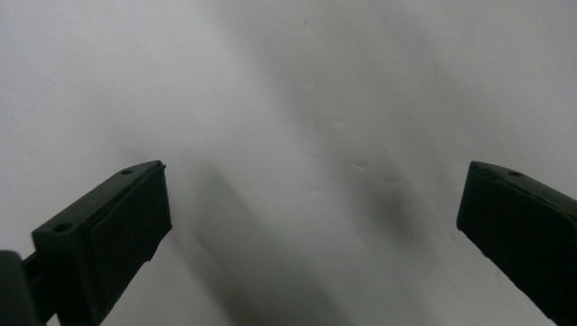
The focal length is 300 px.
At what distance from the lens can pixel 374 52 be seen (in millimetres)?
112

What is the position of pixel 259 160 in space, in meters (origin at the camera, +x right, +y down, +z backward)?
(-0.011, -0.001, -0.111)

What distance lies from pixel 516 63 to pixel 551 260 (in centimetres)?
8.6

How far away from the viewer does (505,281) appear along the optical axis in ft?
0.387

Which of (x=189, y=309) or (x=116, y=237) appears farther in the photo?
(x=189, y=309)

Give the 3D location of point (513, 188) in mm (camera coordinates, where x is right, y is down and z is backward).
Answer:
(54, 6, -70)

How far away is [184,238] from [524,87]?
0.144 meters

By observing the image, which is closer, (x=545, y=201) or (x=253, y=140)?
(x=545, y=201)

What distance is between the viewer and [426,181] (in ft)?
0.377

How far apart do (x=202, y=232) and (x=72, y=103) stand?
0.066m

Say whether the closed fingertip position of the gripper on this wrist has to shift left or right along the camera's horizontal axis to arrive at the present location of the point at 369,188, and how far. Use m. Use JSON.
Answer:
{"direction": "right", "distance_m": 0.022}

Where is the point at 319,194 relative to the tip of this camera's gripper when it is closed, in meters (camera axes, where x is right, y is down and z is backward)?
(0.003, 0.006, 0.000)

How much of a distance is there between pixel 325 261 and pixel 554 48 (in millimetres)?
123

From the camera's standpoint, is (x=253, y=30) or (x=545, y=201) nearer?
(x=545, y=201)

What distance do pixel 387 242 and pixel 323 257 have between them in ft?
0.084

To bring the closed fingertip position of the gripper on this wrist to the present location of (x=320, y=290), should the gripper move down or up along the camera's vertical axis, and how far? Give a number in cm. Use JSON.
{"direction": "down", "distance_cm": 4.3}

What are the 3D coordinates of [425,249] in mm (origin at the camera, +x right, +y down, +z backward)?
(54, 34, -116)

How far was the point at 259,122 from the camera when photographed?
110mm

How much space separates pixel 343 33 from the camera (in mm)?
111

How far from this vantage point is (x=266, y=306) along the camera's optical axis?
0.113 m

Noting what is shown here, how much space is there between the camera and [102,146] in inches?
4.24

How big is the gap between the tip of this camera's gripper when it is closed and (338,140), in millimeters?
18

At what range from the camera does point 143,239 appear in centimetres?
7.5

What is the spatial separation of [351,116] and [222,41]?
55 mm

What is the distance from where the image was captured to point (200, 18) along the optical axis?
0.108 meters
